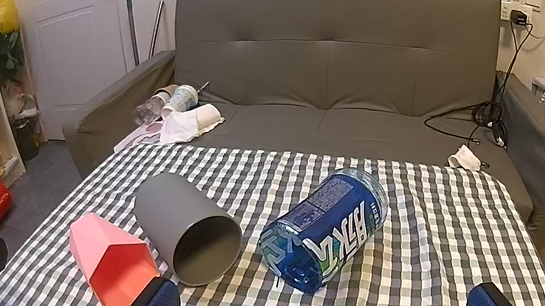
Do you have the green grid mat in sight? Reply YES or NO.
NO
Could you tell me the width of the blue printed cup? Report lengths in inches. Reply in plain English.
My estimate is 2.4 inches.
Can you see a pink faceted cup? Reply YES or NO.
YES
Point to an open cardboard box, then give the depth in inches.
I don't see an open cardboard box.
